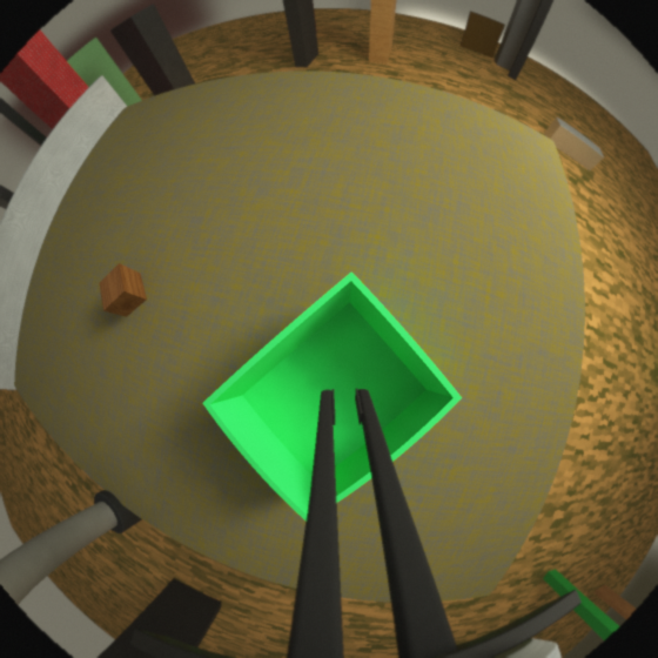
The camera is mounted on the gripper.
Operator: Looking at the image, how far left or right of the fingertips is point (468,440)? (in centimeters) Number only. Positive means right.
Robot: 17.0
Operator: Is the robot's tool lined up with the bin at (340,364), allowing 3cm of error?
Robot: no
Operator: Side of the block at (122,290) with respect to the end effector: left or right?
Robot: left
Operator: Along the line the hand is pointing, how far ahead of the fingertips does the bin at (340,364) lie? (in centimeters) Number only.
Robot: 14.7
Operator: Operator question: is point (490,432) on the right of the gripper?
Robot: yes
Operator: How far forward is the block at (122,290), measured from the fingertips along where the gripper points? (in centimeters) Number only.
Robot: 16.9
